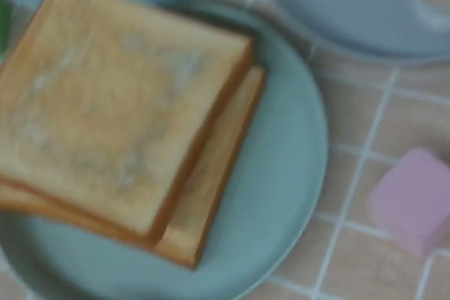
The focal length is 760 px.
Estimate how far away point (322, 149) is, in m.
0.385
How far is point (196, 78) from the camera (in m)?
0.383
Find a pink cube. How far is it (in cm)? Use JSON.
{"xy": [418, 200], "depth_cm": 34.9}
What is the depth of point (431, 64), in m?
0.410
